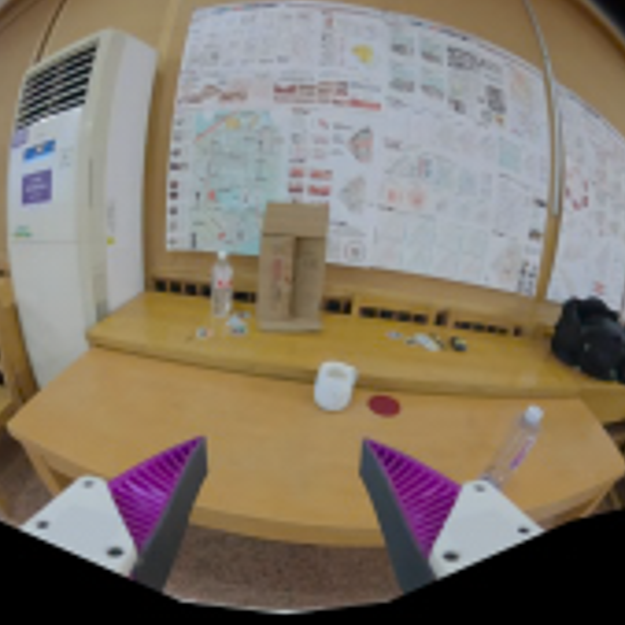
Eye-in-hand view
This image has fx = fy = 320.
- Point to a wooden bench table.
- (x=168, y=345)
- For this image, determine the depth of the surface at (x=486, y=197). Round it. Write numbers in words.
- One hundred thirteen centimetres.
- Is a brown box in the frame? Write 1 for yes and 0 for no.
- 1
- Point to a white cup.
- (x=334, y=386)
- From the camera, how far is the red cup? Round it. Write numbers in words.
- Not in view.
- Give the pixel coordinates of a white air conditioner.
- (x=75, y=197)
